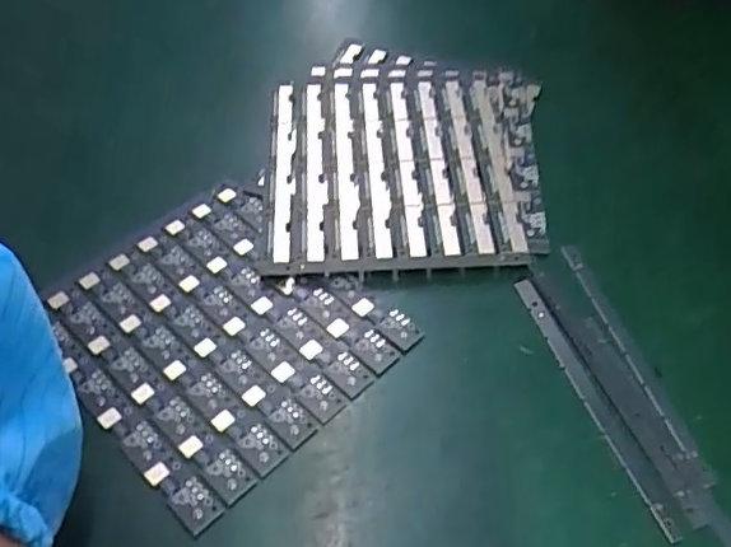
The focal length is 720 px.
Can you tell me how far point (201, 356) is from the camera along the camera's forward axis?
23.9 centimetres

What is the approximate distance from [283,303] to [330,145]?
7.2 centimetres

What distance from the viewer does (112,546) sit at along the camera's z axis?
199mm

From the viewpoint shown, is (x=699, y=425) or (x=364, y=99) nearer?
(x=699, y=425)

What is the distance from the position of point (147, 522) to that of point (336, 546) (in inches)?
2.13

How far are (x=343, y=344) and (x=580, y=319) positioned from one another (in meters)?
0.08

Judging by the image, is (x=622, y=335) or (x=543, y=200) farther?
(x=543, y=200)

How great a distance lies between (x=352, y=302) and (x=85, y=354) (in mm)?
90

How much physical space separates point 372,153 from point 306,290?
0.07m

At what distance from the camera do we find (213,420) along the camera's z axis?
0.734ft

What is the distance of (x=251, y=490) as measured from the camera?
0.21m

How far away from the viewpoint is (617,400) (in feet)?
0.75

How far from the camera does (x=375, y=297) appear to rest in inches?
10.00

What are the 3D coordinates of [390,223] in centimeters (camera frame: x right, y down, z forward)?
(0.9, -1.9, 26.8)

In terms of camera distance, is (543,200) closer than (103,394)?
No

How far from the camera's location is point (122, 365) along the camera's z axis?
0.23 meters

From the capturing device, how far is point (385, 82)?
31.5 cm

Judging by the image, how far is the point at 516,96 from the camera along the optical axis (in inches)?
12.46

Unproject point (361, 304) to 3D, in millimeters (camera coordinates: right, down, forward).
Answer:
(-2, 11, 251)

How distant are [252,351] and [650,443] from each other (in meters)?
0.13

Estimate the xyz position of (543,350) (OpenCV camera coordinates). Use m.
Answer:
(0.059, 0.026, 0.241)

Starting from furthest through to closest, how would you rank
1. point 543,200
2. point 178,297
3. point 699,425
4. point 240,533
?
point 543,200, point 178,297, point 699,425, point 240,533

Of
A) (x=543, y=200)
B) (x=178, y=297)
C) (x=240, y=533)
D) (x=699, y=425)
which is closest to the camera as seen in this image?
(x=240, y=533)
